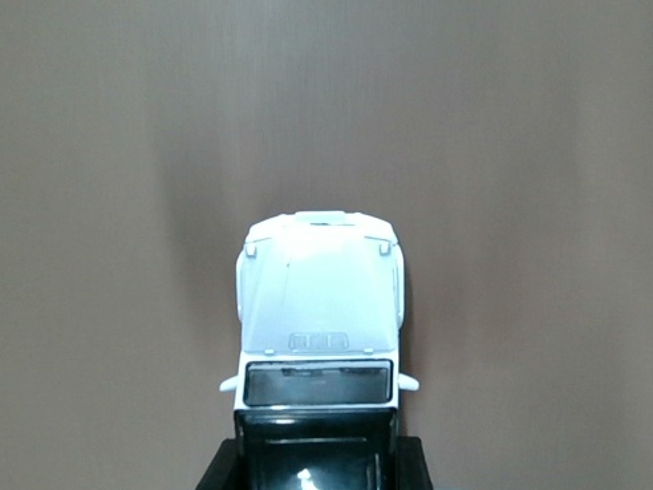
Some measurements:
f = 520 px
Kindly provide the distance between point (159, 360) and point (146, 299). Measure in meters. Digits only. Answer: 0.022
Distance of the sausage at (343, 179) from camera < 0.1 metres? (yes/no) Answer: Not found
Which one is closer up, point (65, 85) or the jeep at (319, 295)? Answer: jeep at (319, 295)
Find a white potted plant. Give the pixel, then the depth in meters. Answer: Not in the image
